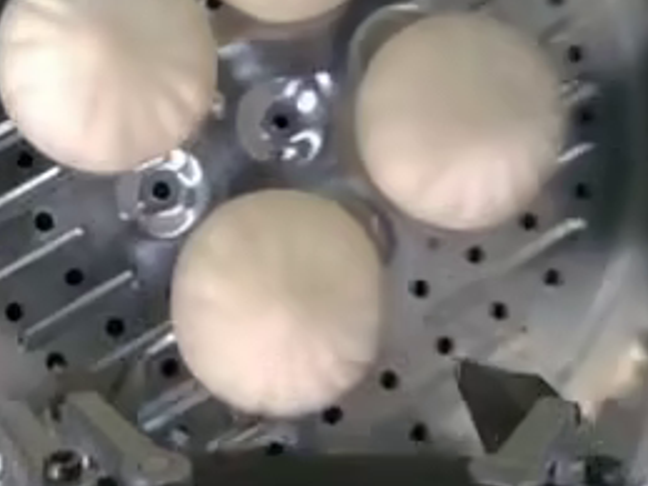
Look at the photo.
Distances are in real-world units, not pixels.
point [228, 404]–point [238, 304] distance: 59 mm
camera depth of the steamed baozi seen at [278, 296]: 259 mm
